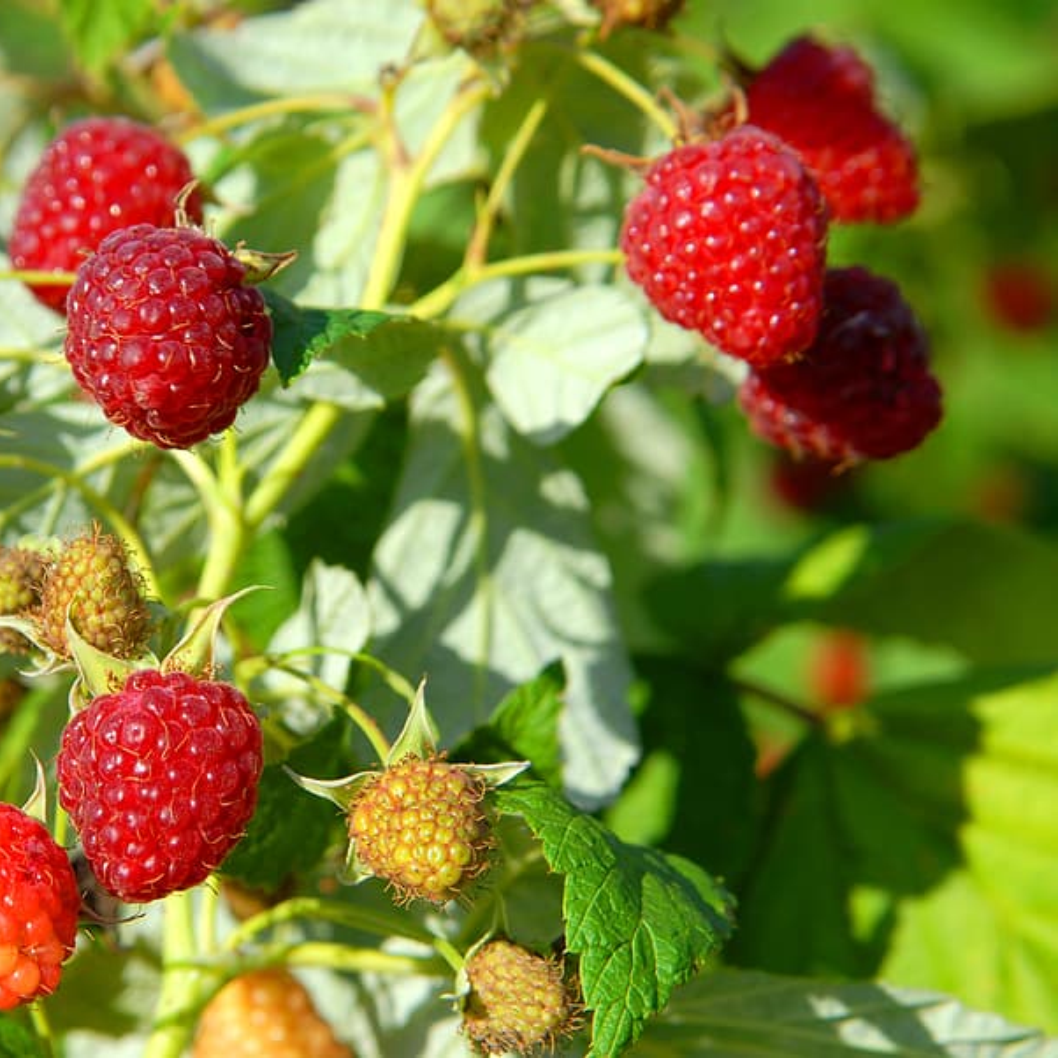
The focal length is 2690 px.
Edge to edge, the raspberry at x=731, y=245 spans 1.8 cm.
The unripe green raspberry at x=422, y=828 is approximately 1.2 cm in width.
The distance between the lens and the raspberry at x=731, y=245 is 24.4 cm.
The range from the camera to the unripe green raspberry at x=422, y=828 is 22.6 cm.
